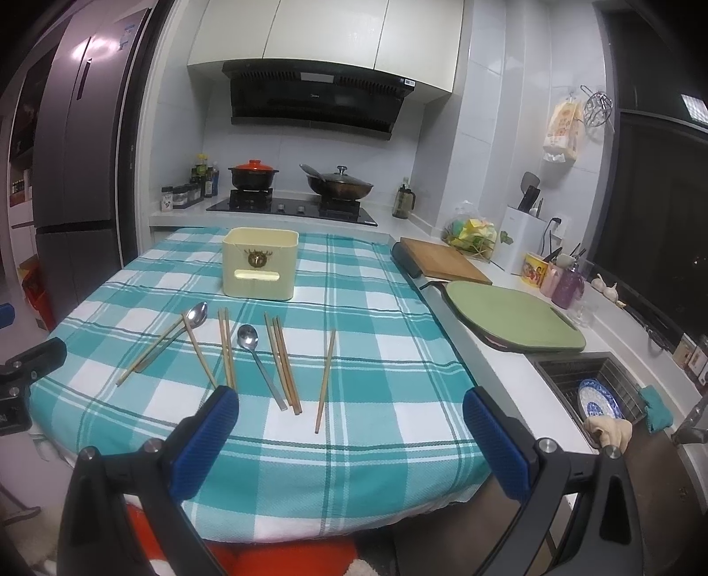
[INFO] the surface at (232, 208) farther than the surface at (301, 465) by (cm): 77
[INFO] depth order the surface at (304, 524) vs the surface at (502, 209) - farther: surface at (502, 209)
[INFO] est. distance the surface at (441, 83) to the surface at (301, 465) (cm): 142
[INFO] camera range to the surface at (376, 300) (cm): 64
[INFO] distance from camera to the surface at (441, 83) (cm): 87
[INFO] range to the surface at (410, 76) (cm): 86
